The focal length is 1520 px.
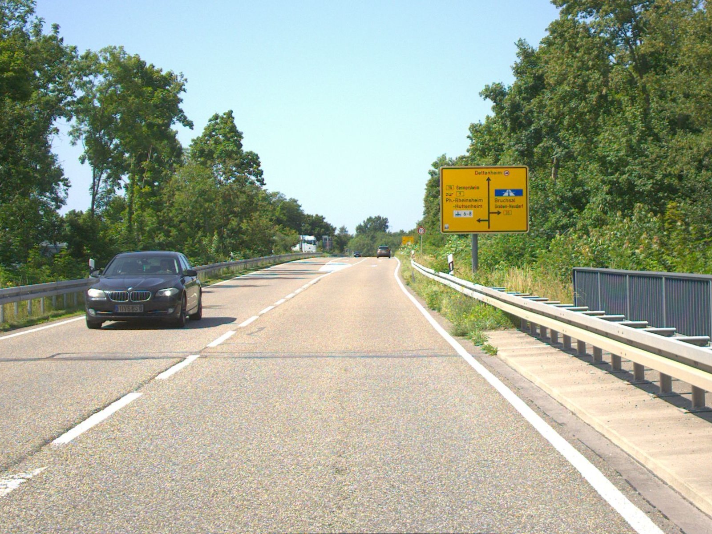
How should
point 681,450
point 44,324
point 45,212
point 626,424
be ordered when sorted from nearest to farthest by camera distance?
point 681,450 → point 626,424 → point 44,324 → point 45,212

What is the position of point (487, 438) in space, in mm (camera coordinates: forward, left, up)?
(11477, -994, -1286)

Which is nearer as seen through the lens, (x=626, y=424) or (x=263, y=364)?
(x=626, y=424)

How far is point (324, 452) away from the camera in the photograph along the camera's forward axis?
10.8 metres

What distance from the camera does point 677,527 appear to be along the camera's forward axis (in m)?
7.89

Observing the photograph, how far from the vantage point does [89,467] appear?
33.3 ft

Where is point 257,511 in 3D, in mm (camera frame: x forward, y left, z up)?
(8413, 543, -1339)

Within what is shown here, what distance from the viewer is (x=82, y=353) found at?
20833 mm

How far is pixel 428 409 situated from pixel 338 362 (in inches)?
217

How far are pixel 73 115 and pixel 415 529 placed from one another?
219ft

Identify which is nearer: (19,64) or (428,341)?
(428,341)

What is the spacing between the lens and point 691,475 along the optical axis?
9.26 meters

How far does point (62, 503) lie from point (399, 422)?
446 cm

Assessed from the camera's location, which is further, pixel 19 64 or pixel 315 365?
pixel 19 64

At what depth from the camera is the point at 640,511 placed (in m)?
8.43

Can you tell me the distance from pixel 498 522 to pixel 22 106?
5388 centimetres

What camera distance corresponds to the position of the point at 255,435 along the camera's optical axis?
11.8m

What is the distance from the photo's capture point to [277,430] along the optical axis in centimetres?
1220

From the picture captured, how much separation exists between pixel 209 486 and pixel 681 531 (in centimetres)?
290

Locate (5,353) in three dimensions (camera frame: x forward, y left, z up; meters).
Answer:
(21.22, 4.87, -1.20)

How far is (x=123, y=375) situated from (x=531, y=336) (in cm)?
810

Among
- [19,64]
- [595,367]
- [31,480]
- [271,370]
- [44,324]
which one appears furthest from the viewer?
[19,64]

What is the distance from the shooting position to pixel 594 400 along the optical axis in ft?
45.2
